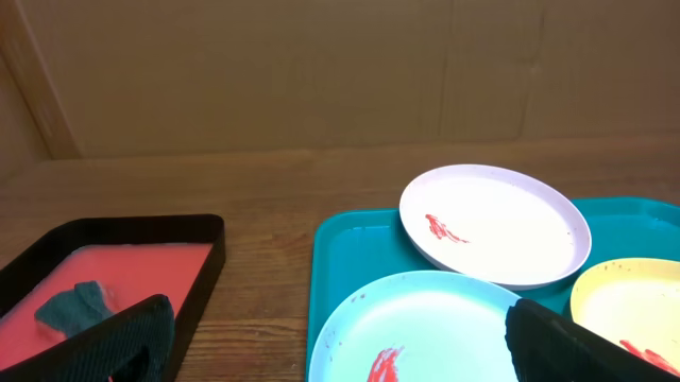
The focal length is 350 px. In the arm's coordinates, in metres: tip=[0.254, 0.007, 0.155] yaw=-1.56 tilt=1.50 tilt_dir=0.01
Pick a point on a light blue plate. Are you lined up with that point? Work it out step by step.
Light blue plate: pixel (426, 313)
Where the gripper would land if lowered vertically: below the picture
Error right in the picture ≈ 0.068 m
Error up in the picture ≈ 0.132 m
Picture right, in the arm's axes = (cos(yaw), sin(yaw)) = (cos(-1.56), sin(-1.56)) = (0.011, -1.000)
Picture up, in the arm's axes = (-sin(yaw), cos(yaw)) = (1.000, 0.011)
Move = error right × picture right + error up × picture up = 0.068 × (0.011, -1.000) + 0.132 × (1.000, 0.011) = (0.133, -0.067) m
Target = tip + move = (0.254, 0.007) + (0.133, -0.067) = (0.387, -0.060) m
Distance to move = √(0.133² + (-0.067)²) = 0.149 m
Lined up (within 0.02 m)? 0.149 ≥ 0.02, so no
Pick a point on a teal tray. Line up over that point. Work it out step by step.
Teal tray: pixel (364, 250)
Where the gripper would land if lowered vertically: below the picture
Error right in the picture ≈ 0.021 m
Error up in the picture ≈ 0.220 m
Picture right, in the arm's axes = (cos(yaw), sin(yaw)) = (cos(-1.56), sin(-1.56)) = (0.011, -1.000)
Picture up, in the arm's axes = (-sin(yaw), cos(yaw)) = (1.000, 0.011)
Move = error right × picture right + error up × picture up = 0.021 × (0.011, -1.000) + 0.220 × (1.000, 0.011) = (0.220, -0.019) m
Target = tip + move = (0.254, 0.007) + (0.220, -0.019) = (0.474, -0.012) m
Distance to move = √(0.220² + (-0.019)²) = 0.221 m
Lined up to begin with (within 0.02 m)? 0.221 ≥ 0.02, so no
